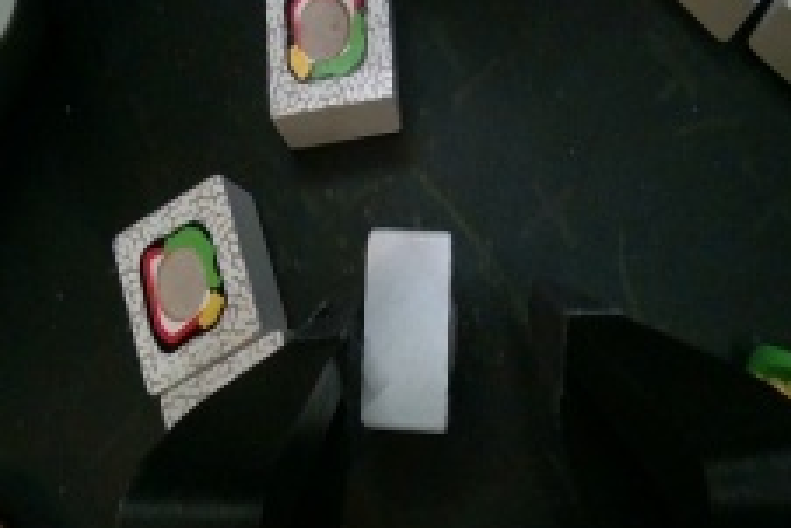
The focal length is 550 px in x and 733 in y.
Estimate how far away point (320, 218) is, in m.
0.177
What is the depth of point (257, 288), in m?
0.157
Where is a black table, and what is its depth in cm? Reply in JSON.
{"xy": [565, 148], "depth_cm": 17.2}
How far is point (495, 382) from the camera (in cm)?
16.4
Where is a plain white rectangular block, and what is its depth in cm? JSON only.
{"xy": [411, 330], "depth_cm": 13.3}
